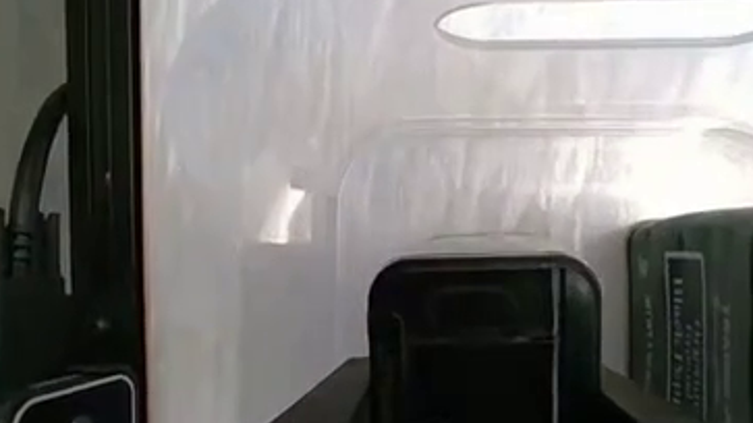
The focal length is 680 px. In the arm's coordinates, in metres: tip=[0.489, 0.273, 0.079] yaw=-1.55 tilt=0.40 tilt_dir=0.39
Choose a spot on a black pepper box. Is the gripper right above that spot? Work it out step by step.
Black pepper box: pixel (486, 417)
Going straight down, the gripper lands at: (478, 390)
Error right in the picture: about 0.003 m
Error up in the picture: about 0.000 m
Picture right, in the arm's axes = (cos(yaw), sin(yaw)) = (cos(-1.55), sin(-1.55)) = (0.021, -1.000)
Picture up, in the arm's axes = (-sin(yaw), cos(yaw)) = (1.000, 0.021)
Move = error right * picture right + error up * picture up = 0.003 * (0.021, -1.000) + 0.000 * (1.000, 0.021) = (0.000, -0.003) m
New position = tip + move = (0.489, 0.273) + (0.000, -0.003) = (0.489, 0.270) m
Distance to move = sqrt(0.000^2 + (-0.003)^2) = 0.003 m
Lined up (within 0.02 m)? 0.003 < 0.02, so yes
